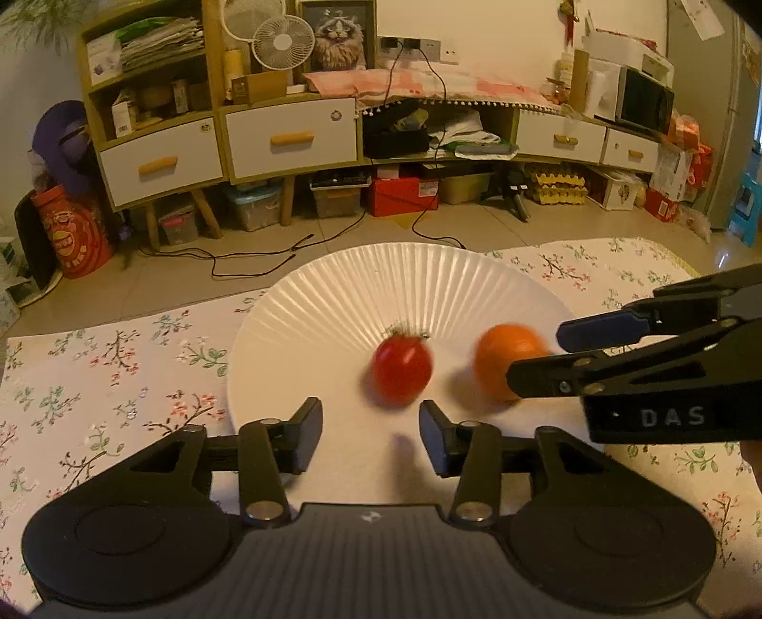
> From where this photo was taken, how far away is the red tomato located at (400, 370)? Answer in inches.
7.0 inches.
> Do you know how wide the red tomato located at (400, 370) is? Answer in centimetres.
3.2 centimetres.
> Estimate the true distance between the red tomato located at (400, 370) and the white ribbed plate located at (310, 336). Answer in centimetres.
6.3 centimetres.
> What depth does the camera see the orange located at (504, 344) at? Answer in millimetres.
174 millimetres.
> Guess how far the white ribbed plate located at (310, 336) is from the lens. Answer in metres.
0.212 metres.
